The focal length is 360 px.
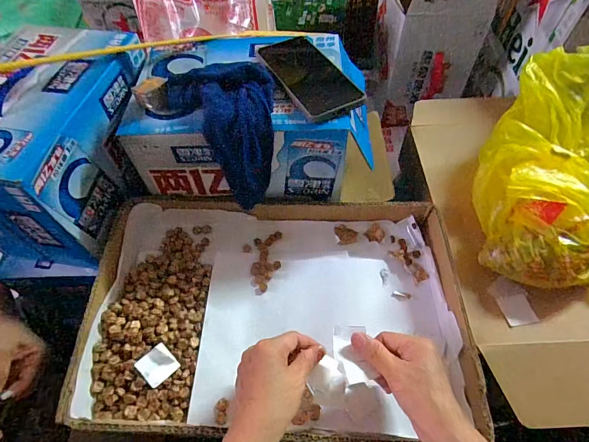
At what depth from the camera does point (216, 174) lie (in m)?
0.471

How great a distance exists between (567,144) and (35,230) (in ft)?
2.256

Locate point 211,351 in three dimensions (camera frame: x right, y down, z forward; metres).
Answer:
(-0.100, 0.156, 0.434)

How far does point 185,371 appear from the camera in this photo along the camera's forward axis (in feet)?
1.375

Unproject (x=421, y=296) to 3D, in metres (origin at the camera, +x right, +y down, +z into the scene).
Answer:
(0.169, 0.101, 0.482)

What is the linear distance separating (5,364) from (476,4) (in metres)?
0.936

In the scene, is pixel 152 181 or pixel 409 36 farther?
pixel 409 36

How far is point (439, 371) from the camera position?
0.340m

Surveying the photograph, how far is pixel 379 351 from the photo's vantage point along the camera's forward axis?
1.179 feet

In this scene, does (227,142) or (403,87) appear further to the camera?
(403,87)

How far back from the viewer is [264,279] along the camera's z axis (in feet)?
1.636

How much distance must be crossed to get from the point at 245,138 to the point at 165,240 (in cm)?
20.6

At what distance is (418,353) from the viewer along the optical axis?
0.347 m

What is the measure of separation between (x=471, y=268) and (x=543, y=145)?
17.8cm

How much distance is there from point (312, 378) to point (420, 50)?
68.5 centimetres

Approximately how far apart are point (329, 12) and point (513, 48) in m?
0.411

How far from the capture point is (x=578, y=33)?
615 mm

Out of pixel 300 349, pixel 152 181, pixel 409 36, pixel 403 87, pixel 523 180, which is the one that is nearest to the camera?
pixel 300 349

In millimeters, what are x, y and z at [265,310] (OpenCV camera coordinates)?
(-39, 119, 479)

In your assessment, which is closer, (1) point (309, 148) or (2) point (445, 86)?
(1) point (309, 148)

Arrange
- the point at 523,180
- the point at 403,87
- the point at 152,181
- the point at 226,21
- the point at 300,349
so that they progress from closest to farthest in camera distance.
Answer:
the point at 300,349
the point at 523,180
the point at 152,181
the point at 226,21
the point at 403,87

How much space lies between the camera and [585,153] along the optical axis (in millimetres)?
487

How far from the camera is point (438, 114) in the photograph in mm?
607
